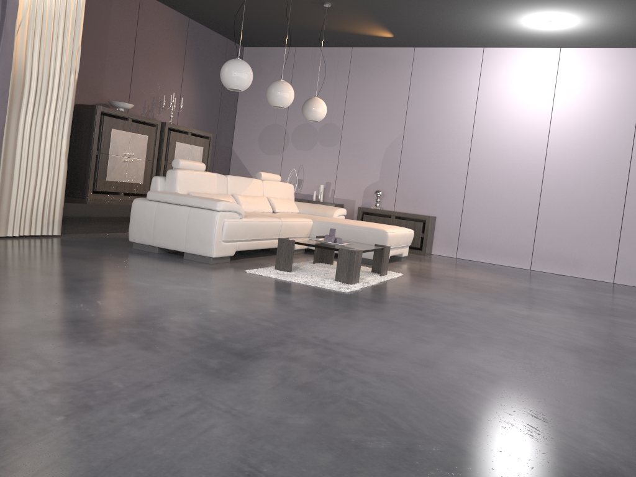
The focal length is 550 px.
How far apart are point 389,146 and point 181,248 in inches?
176

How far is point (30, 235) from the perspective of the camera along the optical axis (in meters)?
4.93

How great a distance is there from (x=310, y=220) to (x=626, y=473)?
4637 millimetres

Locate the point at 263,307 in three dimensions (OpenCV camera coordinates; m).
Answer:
(-0.31, 0.56, 3.19)

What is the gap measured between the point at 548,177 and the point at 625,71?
1.61 metres

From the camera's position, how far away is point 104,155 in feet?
21.1

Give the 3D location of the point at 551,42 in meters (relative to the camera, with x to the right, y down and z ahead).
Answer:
(3.04, -2.20, 7.16)

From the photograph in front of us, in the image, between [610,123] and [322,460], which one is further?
[610,123]

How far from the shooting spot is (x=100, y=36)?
6.66m

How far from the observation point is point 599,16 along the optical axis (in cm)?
607

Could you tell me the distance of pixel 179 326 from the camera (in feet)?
8.46

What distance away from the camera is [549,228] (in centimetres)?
735

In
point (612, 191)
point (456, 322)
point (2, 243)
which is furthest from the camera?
point (612, 191)

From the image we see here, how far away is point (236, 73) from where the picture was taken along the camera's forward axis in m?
5.04

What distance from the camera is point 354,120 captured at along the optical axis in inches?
336

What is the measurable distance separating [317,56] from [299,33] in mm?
713

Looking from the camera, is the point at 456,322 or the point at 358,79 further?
the point at 358,79

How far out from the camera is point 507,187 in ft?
24.9

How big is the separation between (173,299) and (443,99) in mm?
5912

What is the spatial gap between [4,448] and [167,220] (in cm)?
345

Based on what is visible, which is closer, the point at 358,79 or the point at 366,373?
the point at 366,373

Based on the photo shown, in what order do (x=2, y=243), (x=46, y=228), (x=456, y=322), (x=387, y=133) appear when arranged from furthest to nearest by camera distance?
(x=387, y=133) → (x=46, y=228) → (x=2, y=243) → (x=456, y=322)

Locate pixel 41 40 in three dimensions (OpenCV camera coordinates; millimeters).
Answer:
(-2360, -1459, 4703)
